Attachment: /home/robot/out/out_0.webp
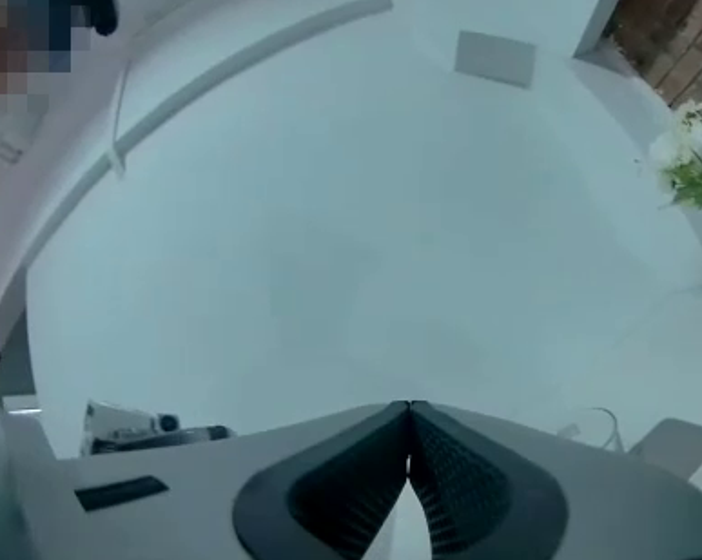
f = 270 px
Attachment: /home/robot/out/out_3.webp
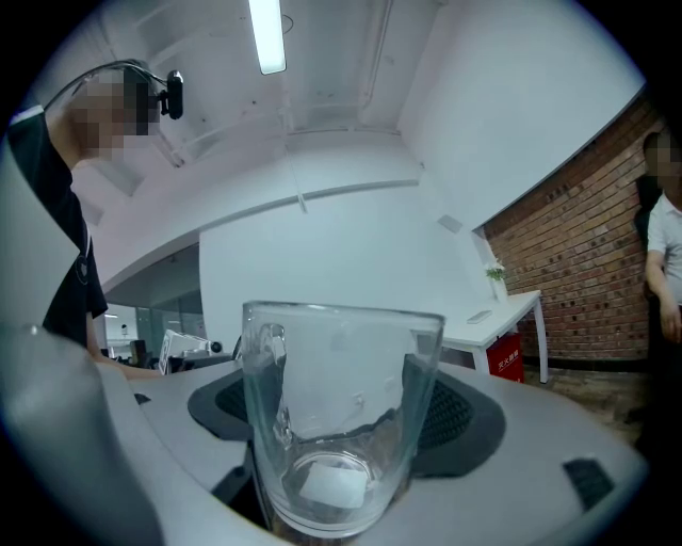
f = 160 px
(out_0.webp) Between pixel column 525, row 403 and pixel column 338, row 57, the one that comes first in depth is pixel column 525, row 403.
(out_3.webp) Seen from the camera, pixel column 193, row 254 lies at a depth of 1.222 m.
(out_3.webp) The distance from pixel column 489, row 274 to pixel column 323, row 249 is 1.274 m.
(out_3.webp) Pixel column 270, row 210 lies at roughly 1.245 m from the camera.
